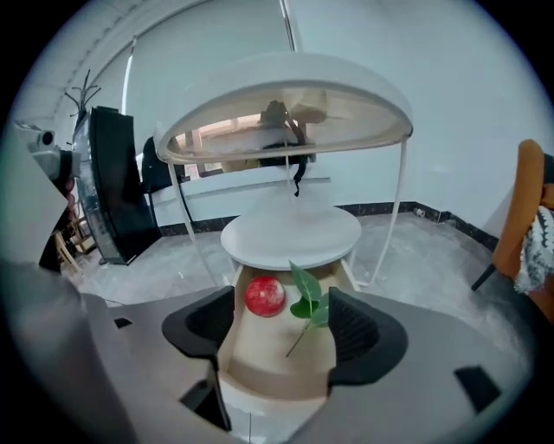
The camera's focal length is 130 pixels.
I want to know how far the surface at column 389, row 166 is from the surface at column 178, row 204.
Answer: 123.2 centimeters.
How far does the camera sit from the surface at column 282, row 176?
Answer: 78.8 centimeters.
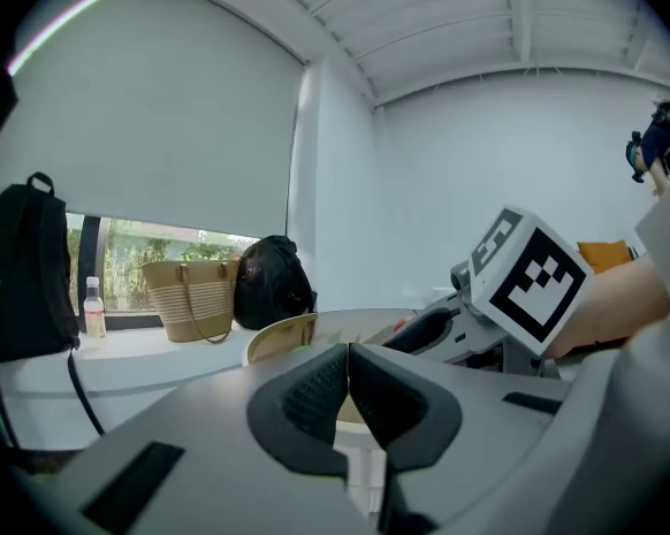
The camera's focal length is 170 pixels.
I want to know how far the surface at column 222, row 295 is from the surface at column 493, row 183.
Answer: 208.5 centimeters.
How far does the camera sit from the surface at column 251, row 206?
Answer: 83.9 centimeters.
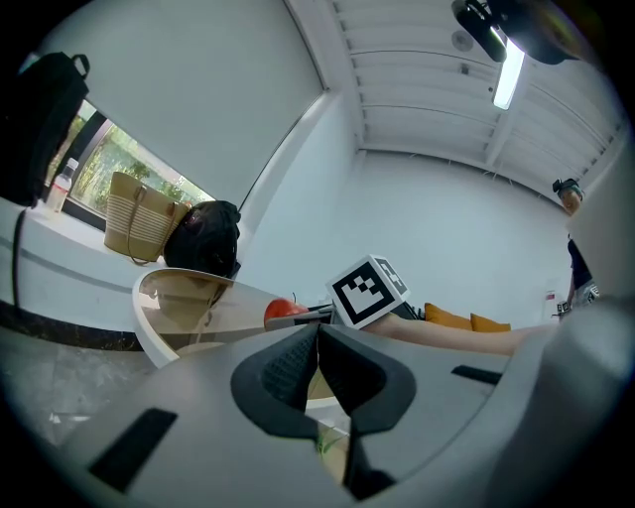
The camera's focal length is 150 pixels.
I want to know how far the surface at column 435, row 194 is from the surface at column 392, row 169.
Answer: 71.0 centimeters.
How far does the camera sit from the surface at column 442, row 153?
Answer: 159.4 centimeters.
